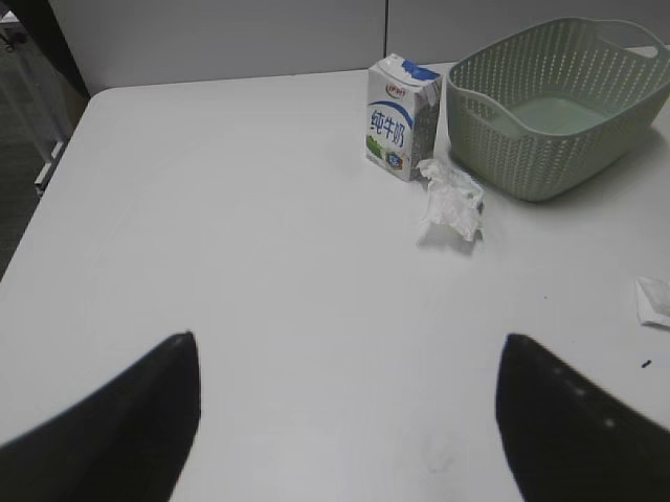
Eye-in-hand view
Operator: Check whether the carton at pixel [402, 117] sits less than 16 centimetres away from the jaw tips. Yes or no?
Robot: No.
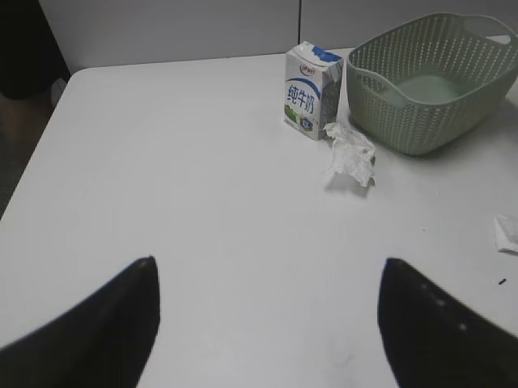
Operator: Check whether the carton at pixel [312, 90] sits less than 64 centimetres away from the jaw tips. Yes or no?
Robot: Yes.
